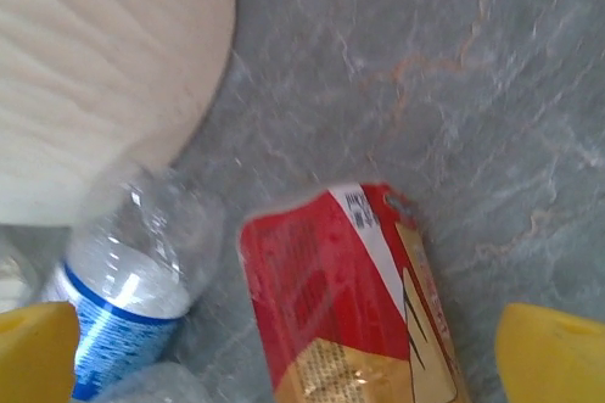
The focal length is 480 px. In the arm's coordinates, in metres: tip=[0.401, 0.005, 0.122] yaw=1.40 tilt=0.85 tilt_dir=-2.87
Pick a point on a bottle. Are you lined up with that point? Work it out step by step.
Bottle: pixel (143, 253)
Going straight down, the gripper lands at: (365, 314)
Error right in the picture ~ -0.088 m
Error up in the picture ~ 0.020 m
Picture right, in the arm's axes = (cos(yaw), sin(yaw)) = (cos(1.40), sin(1.40)) = (0.170, 0.985)
Picture up, in the arm's axes = (-sin(yaw), cos(yaw)) = (-0.985, 0.170)
Move = error right * picture right + error up * picture up = -0.088 * (0.170, 0.985) + 0.020 * (-0.985, 0.170) = (-0.035, -0.083) m
New position = tip + move = (0.401, 0.005) + (-0.035, -0.083) = (0.366, -0.078) m
Length of the move = sqrt((-0.035)**2 + (-0.083)**2) = 0.090 m
Lined up (within 0.02 m)? 0.090 >= 0.02, so no
